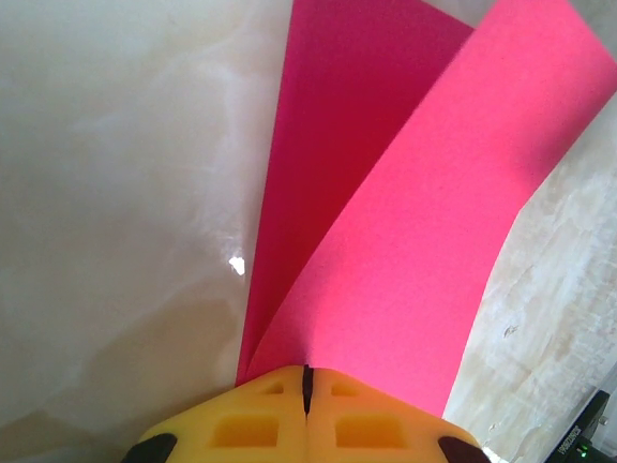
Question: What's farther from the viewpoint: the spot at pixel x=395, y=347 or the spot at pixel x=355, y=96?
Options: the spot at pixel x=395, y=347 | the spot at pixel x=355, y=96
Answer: the spot at pixel x=395, y=347

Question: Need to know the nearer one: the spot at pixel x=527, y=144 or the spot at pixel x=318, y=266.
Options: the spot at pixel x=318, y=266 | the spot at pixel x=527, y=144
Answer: the spot at pixel x=318, y=266

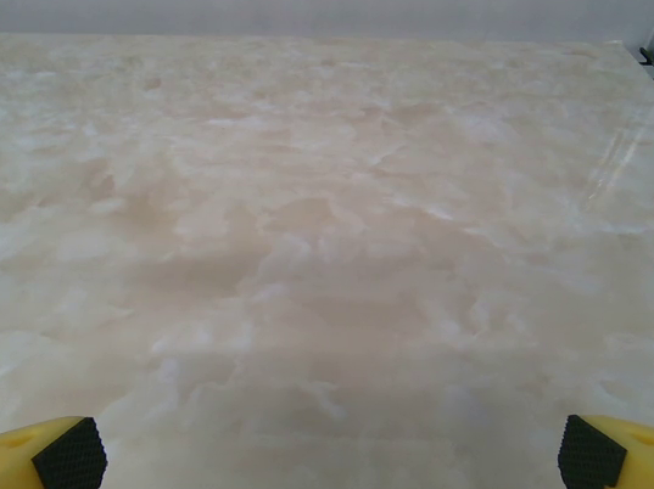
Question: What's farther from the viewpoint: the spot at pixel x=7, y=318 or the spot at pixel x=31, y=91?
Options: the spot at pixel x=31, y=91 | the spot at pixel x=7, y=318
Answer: the spot at pixel x=31, y=91

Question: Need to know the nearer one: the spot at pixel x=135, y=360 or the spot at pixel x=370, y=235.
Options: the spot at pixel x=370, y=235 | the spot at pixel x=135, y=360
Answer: the spot at pixel x=135, y=360

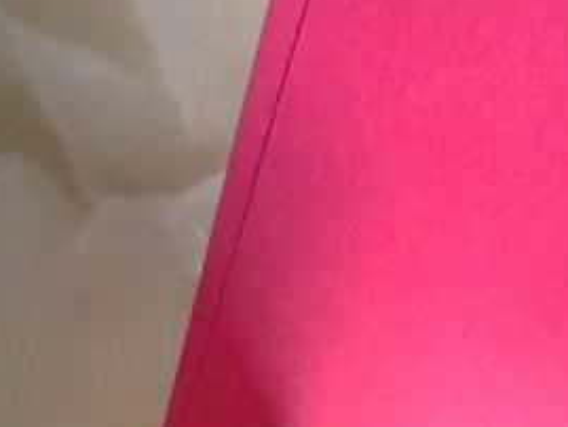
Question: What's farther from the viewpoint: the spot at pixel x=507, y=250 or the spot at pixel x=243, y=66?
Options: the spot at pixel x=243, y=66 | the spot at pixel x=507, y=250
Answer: the spot at pixel x=507, y=250

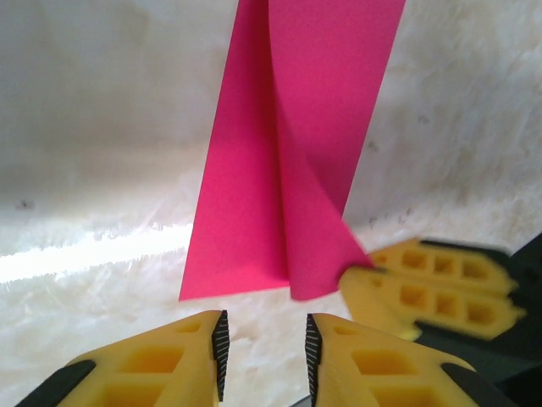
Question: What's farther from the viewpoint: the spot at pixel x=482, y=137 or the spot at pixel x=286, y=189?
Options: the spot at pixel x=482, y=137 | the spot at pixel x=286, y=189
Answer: the spot at pixel x=482, y=137

